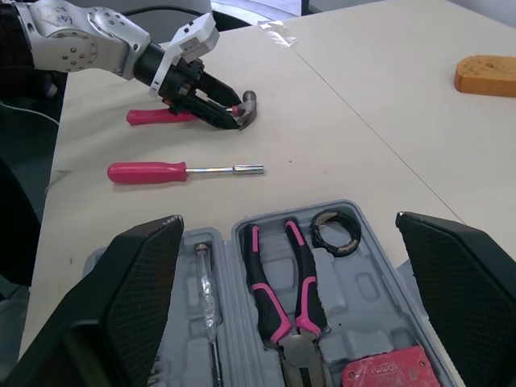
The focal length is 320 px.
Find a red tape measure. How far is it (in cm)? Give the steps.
Location: (385, 370)
Opposite edges: (345, 366), (430, 366)
Size in pixels = 430 - 345 = 85 px
True size ≈ 5.4 cm
Distance from the camera = focal length · true size / size in pixels = 320 · 5.4 / 85 = 20.3 cm
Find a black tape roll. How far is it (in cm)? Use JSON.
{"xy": [337, 232], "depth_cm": 28.8}
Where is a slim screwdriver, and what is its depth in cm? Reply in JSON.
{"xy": [205, 285], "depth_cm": 25.6}
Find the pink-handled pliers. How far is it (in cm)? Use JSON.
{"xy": [308, 288], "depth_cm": 24.2}
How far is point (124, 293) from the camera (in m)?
0.06
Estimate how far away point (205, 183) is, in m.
0.36
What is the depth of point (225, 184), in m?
0.35
